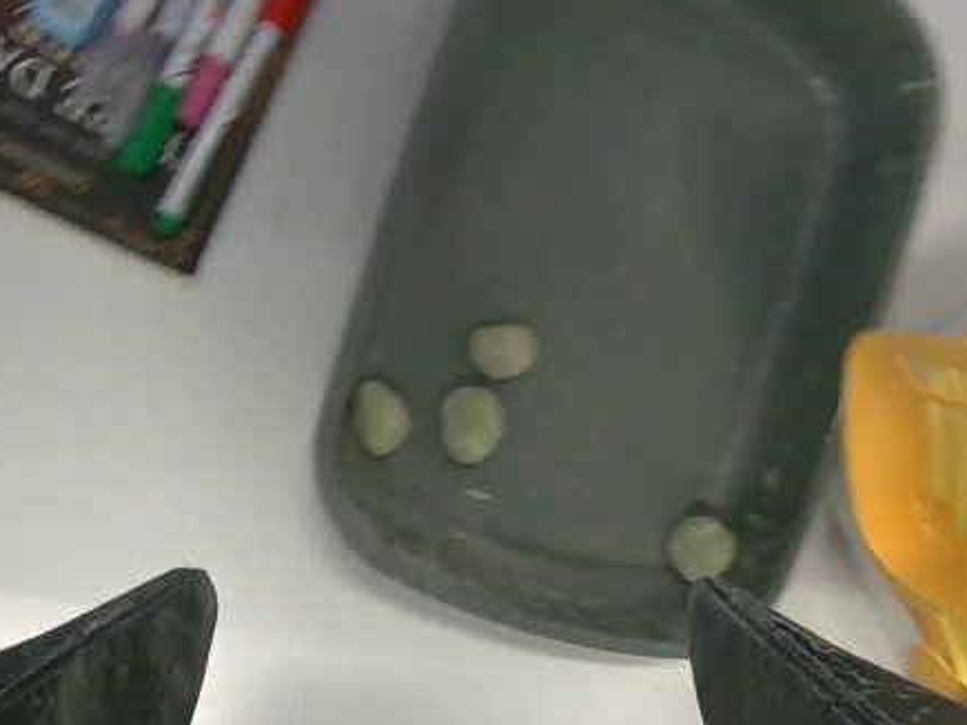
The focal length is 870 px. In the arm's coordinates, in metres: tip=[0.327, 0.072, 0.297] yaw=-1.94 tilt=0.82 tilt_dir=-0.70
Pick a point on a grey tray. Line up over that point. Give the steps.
Grey tray: pixel (662, 213)
Where the gripper would land: (299, 463)
Error right in the image: about 0.196 m
Error up in the image: about 0.131 m
Image right, in the arm's axes = (cos(yaw), sin(yaw)) = (cos(-1.94), sin(-1.94)) = (-0.361, -0.933)
Image up, in the arm's axes = (-sin(yaw), cos(yaw)) = (0.933, -0.361)
Move = error right * image right + error up * image up = 0.196 * (-0.361, -0.933) + 0.131 * (0.933, -0.361) = (0.051, -0.230) m
New position = tip + move = (0.327, 0.072) + (0.051, -0.230) = (0.378, -0.158) m
Distance to move = sqrt(0.051^2 + (-0.230)^2) = 0.236 m
Lined up before moving (within 0.02 m)? 0.236 >= 0.02, so no
